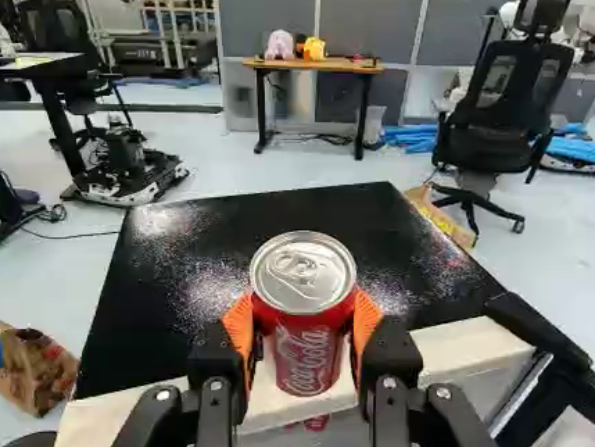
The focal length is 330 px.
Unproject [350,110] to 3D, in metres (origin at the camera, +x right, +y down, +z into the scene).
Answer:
(0.483, -1.026, 3.124)

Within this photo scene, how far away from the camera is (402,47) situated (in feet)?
9.494

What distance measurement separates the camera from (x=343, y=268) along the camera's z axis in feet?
0.542

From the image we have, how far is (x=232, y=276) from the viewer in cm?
39.8

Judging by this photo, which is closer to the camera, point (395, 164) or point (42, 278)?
point (42, 278)

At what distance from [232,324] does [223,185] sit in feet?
7.559

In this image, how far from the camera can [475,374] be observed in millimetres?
304

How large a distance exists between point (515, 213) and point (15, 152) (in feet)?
12.817

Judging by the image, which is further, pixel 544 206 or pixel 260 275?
pixel 544 206

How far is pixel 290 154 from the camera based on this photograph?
2.924 meters

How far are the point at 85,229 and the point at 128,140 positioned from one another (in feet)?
1.966

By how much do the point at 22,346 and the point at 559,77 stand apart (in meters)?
2.253

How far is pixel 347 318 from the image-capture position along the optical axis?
16.4cm

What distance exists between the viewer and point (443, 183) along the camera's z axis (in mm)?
2475

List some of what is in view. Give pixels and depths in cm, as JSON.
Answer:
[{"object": "red can", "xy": [305, 354], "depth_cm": 17.0}]

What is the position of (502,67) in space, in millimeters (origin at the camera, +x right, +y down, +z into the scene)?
(970, -733, 1609)

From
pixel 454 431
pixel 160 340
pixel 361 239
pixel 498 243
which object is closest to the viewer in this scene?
pixel 454 431

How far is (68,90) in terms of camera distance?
8.337 feet
